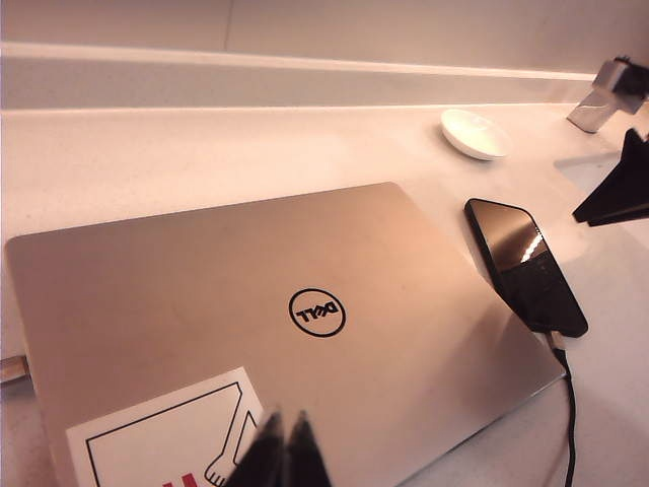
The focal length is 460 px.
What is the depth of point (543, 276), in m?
0.439
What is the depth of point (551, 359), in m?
0.349
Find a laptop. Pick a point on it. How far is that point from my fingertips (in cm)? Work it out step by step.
Where the fingertips would meet: pixel (288, 429), depth ≈ 9.5 cm
Laptop: pixel (305, 305), depth ≈ 31.0 cm
Ahead = object depth - fingertip depth = 31.0 - 9.5 = 21.5 cm
Right of the fingertips ≈ -0.9 cm
Down from the fingertips ≈ 0.3 cm
Straight-line distance = sqrt(ahead^2 + right^2 + down^2) = sqrt(21.5^2 + (-0.9)^2 + 0.3^2) = 21.5 cm
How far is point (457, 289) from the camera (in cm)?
37.1
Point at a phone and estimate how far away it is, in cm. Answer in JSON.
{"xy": [526, 266], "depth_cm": 44.1}
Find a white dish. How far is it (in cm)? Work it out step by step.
Position in the image: (474, 133)
Edges: (440, 119), (504, 151)
Apparent span = sqrt((504 - 440)^2 + (151 - 119)^2) = 72 px
Physical span ≈ 9.4 cm
Depth = focal length * physical span / apparent span = 460 * 9.4 / 72 = 60.1 cm
